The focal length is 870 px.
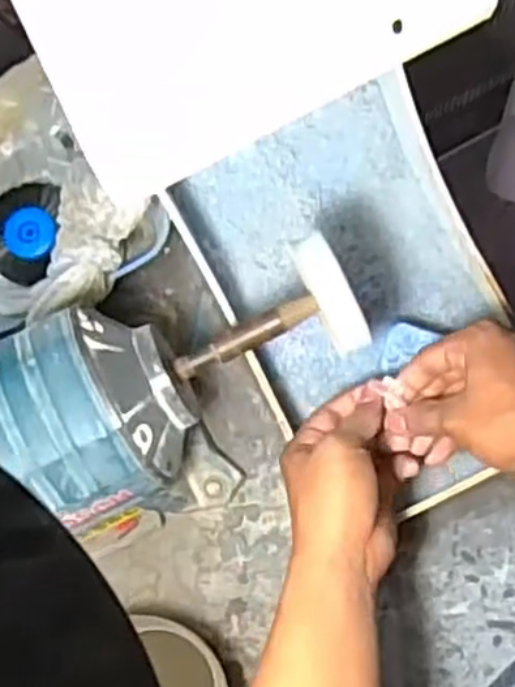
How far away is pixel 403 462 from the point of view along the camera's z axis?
0.58 m

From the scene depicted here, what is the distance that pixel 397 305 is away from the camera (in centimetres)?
67.7

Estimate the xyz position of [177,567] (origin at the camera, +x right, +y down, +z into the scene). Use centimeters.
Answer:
(-6.2, 17.6, 67.4)

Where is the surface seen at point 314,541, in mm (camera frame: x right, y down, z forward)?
(34, 117, 503)

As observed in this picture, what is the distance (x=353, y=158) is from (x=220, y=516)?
0.979 feet

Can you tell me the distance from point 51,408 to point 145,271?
0.21 m

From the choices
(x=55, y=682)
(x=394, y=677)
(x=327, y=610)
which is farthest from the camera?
(x=394, y=677)

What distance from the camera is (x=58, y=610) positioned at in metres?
0.13

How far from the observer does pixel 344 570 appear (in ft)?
1.62

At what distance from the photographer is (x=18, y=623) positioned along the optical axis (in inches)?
4.75

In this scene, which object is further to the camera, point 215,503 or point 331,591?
point 215,503

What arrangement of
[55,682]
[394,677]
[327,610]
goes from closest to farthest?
[55,682] → [327,610] → [394,677]

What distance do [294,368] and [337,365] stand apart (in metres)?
0.03

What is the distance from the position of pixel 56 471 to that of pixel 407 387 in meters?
0.23

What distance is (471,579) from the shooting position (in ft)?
2.10

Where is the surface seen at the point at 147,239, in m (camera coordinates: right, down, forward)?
(-0.085, -0.081, 0.709)

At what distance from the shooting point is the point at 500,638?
628mm

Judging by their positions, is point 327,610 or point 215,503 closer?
point 327,610

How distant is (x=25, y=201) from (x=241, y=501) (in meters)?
0.28

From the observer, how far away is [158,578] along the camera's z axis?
0.68m

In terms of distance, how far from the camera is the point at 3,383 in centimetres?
53.2

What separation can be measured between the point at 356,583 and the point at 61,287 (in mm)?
282

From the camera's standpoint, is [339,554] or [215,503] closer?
[339,554]
